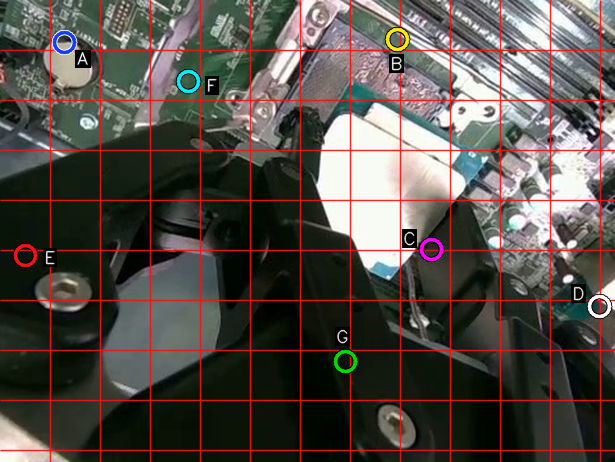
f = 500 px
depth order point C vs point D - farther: Point D
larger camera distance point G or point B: Point B
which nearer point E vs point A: Point E
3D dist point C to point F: 5.1 inches
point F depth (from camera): 8.6 inches
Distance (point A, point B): 5.3 inches
